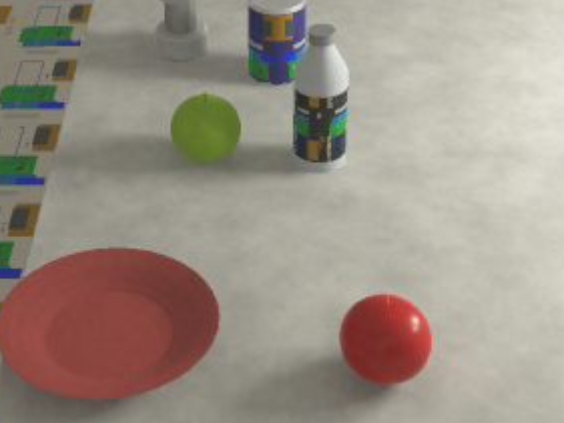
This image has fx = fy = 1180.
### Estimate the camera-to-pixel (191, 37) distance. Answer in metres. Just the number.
1.57

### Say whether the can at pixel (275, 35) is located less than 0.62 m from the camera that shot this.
No.

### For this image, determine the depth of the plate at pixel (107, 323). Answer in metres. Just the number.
1.16

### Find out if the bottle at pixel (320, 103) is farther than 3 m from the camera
No.

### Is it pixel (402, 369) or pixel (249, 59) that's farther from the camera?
pixel (249, 59)

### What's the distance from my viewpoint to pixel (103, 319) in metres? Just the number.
1.16

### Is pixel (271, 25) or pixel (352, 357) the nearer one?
pixel (352, 357)

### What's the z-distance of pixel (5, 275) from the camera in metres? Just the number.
2.51

